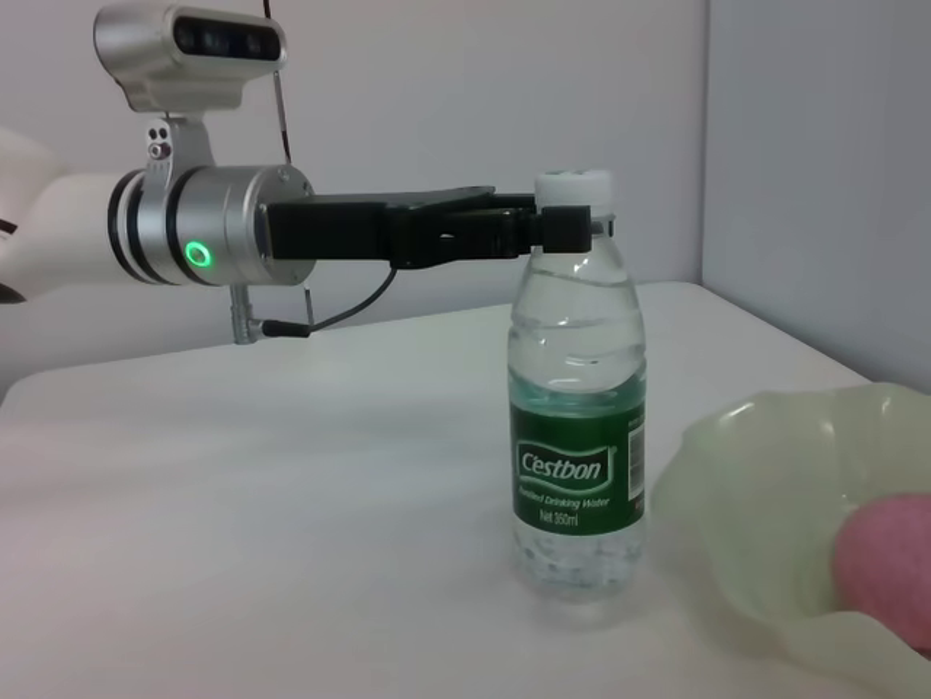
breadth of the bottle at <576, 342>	55 millimetres
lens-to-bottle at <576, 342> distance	341 millimetres
